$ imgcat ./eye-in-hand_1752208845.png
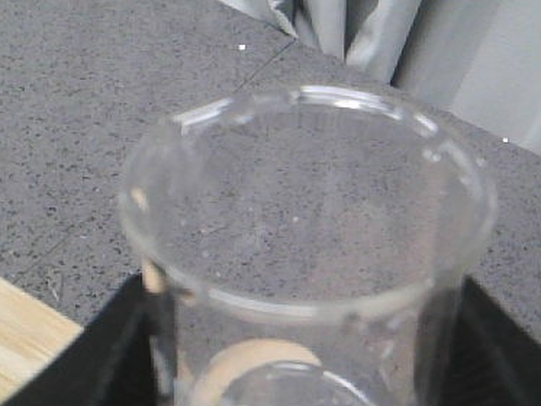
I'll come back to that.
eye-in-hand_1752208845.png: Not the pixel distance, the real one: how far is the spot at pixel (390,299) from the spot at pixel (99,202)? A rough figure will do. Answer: 0.32 m.
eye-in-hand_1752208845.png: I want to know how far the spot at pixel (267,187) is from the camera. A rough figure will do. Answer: 0.12 m.
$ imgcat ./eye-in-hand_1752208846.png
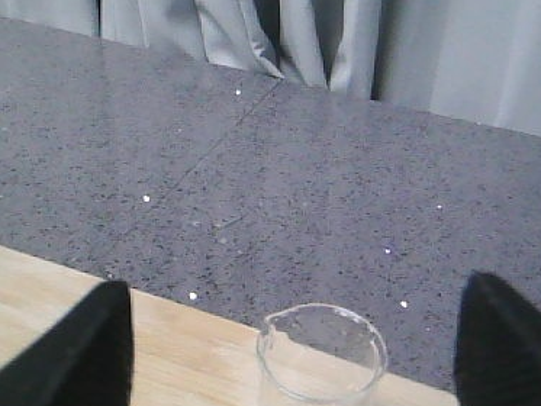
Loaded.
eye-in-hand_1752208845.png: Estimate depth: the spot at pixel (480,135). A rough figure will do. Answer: 0.53 m.
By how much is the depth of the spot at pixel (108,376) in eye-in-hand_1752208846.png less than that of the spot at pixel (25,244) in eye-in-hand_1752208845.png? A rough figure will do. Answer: 0.26 m.
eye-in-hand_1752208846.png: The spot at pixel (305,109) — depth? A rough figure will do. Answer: 0.61 m.
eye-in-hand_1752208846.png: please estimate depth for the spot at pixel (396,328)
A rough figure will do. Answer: 0.39 m.
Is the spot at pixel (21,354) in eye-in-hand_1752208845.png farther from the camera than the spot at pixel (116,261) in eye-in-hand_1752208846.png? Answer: No.
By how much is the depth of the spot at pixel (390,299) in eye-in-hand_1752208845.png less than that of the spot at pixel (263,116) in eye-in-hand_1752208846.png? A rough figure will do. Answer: 0.50 m.
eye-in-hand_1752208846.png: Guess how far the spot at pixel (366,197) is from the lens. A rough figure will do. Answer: 0.50 m.
